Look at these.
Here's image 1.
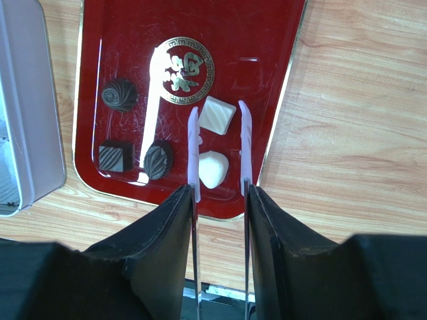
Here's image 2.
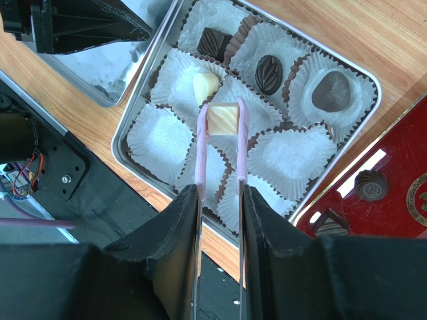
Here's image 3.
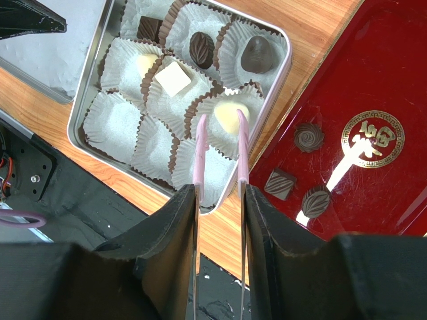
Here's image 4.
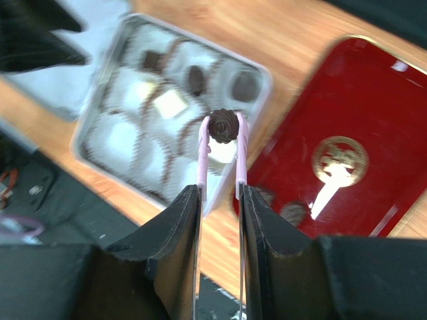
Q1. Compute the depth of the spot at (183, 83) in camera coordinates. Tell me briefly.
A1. Maybe 34.8 cm.

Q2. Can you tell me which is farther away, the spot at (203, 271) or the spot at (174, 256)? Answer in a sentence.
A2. The spot at (203, 271) lies farther out.

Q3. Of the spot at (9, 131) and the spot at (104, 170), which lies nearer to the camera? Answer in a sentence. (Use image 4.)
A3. The spot at (104, 170) is closest.

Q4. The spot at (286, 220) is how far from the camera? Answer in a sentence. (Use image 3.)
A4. I'd say 9.5 cm.

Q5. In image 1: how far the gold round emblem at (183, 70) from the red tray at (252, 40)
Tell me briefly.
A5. Around 6.2 cm, point to point.

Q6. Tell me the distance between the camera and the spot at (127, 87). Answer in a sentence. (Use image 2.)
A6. That's 32.8 cm.

